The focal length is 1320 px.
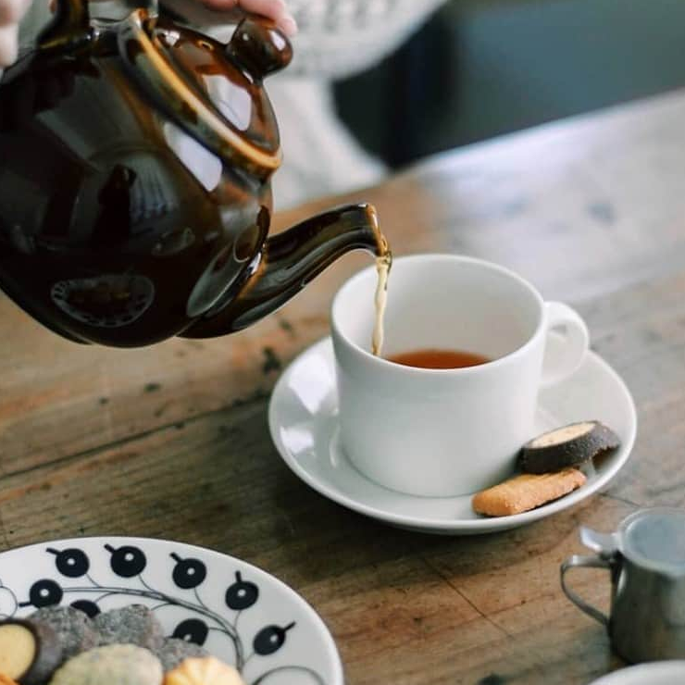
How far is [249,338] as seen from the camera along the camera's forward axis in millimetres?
1025

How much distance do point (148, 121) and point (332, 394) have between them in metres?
0.33

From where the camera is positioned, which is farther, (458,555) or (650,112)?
(650,112)

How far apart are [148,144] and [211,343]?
0.37 m

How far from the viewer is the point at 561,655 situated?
722 mm

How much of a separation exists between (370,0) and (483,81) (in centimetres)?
154

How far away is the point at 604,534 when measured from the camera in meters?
0.73

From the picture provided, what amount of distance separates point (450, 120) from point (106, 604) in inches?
76.6

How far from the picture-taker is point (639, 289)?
1.07 m

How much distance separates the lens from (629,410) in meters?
0.88

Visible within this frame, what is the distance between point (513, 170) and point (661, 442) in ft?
1.33

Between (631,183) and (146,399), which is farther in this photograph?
(631,183)

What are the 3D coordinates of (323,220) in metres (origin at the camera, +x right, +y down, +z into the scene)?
(-0.01, -0.07, 0.78)

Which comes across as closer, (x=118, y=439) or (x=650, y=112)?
(x=118, y=439)

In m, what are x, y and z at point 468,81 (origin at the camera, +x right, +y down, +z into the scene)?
(0.26, -0.53, 2.70)

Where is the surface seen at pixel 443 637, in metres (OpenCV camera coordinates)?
(0.06, 0.16, 0.74)

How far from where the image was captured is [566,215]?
3.82 ft

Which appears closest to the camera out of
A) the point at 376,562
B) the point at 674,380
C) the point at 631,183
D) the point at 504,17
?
the point at 376,562

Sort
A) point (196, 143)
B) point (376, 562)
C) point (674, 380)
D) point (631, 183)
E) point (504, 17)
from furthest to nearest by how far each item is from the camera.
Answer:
point (504, 17) > point (631, 183) > point (674, 380) > point (376, 562) > point (196, 143)

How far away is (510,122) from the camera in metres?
2.61

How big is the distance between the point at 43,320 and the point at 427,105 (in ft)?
5.84

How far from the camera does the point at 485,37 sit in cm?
280

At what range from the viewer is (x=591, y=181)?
1.21 metres
